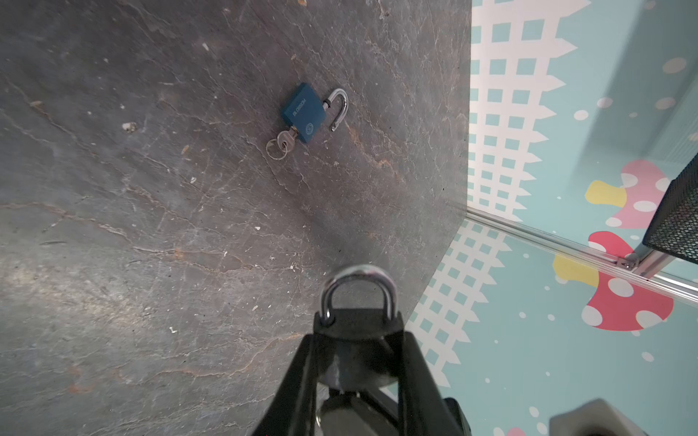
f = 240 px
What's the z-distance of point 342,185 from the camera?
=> Along the camera's viewing axis, point 342,185 is 31.1 centimeters out.
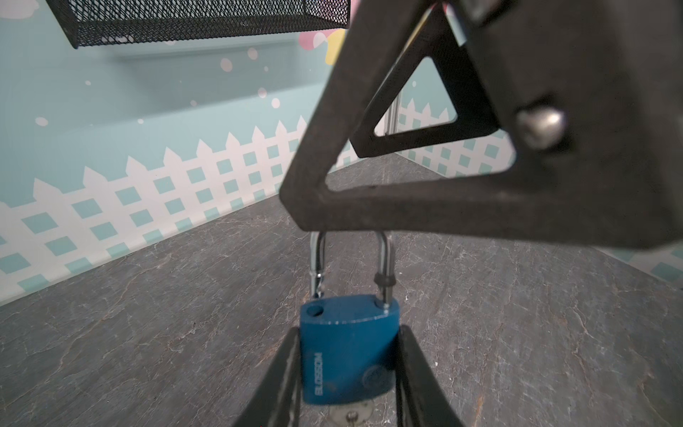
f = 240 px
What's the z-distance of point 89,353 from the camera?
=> Along the camera's viewing axis, point 89,353 is 32.9 centimeters out.
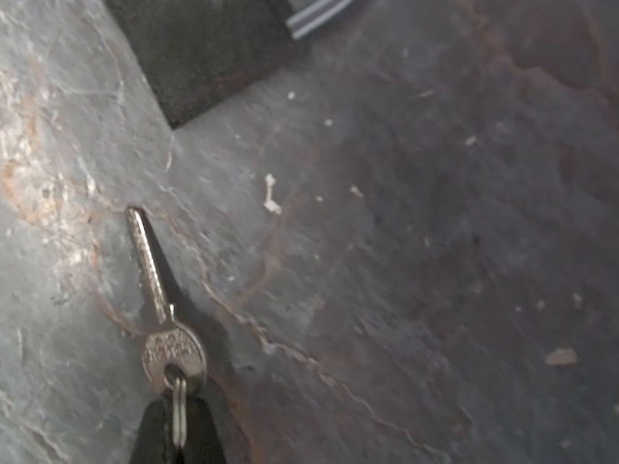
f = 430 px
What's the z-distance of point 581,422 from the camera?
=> Along the camera's viewing axis, point 581,422 is 12.8 centimeters out.
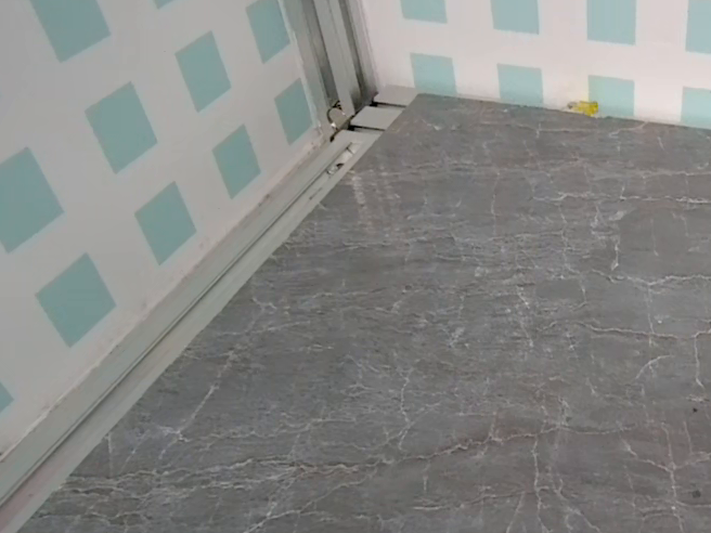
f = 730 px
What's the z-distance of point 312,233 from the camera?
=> Along the camera's viewing axis, point 312,233 is 37.6 centimeters out.
